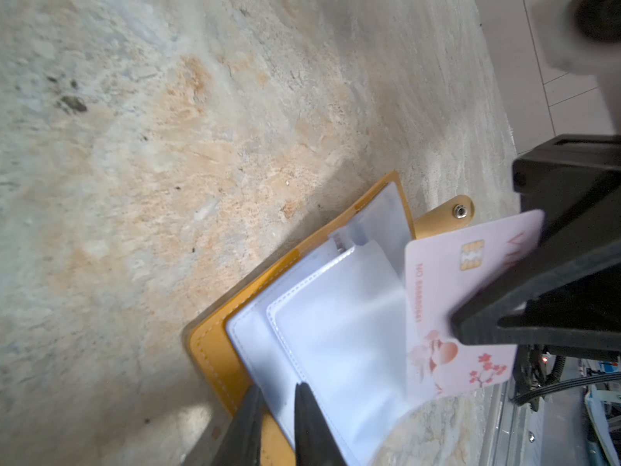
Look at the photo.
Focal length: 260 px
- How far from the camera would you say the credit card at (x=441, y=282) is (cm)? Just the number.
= 11
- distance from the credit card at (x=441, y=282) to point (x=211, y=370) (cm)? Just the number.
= 10
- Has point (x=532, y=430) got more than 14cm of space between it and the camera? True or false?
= true
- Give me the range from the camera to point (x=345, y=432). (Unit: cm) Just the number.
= 11
